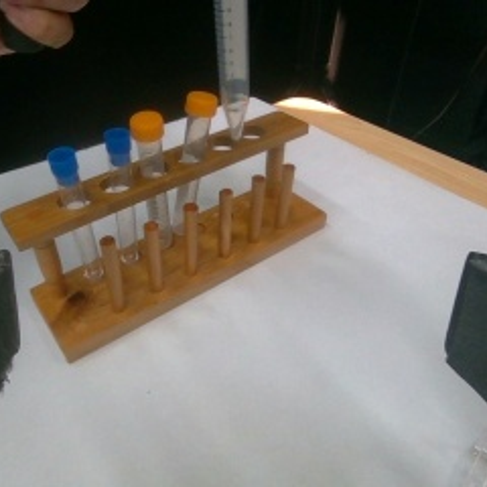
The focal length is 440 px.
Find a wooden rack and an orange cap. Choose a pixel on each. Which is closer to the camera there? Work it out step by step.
Wooden rack: at (242, 230), depth ≈ 36.1 cm
Orange cap: at (147, 122), depth ≈ 27.2 cm
Compare the depths: 27.2 < 36.1
Answer: orange cap
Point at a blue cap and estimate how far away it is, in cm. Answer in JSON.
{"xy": [61, 155], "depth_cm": 25.0}
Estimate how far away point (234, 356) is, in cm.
28.6
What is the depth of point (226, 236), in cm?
32.4
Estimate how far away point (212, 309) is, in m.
0.32
